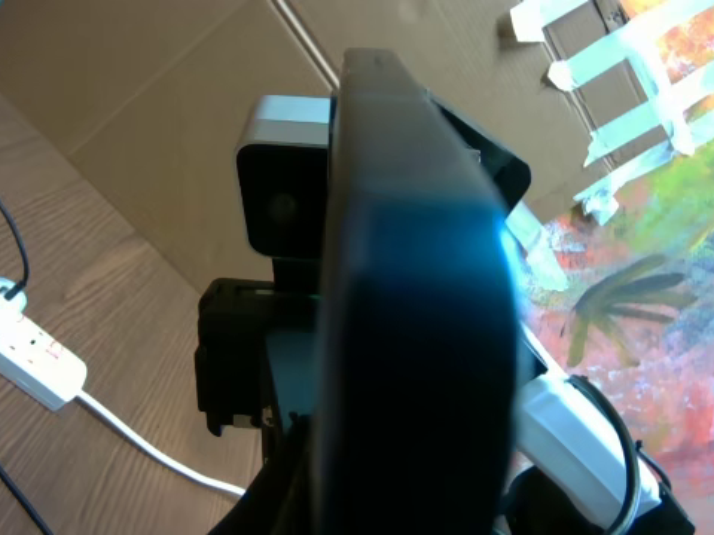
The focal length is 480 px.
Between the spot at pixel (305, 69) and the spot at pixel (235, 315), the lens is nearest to the spot at pixel (235, 315).
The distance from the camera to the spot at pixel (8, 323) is 18.8 inches.
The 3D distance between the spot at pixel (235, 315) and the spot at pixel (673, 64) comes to 36.5 inches.
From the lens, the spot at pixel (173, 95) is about 30.2 inches away.
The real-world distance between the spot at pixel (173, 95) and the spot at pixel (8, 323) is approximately 17.4 inches.
